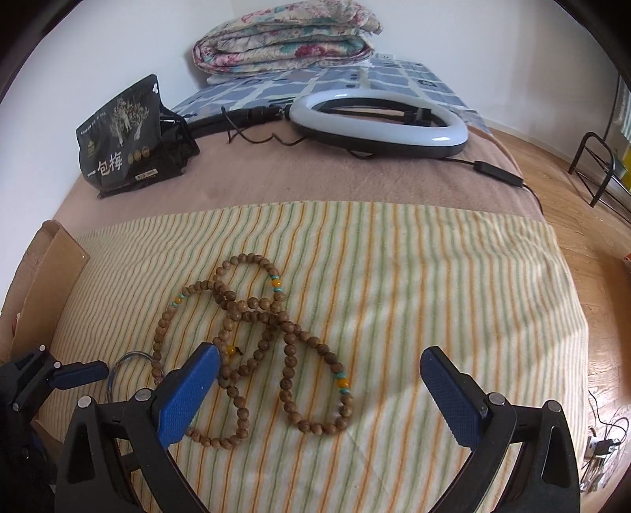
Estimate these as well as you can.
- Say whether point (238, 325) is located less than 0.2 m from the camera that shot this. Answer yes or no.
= yes
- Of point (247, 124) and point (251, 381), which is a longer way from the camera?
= point (247, 124)
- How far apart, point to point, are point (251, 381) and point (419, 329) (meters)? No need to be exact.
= 0.10
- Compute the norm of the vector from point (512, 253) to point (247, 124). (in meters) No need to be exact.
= 0.39
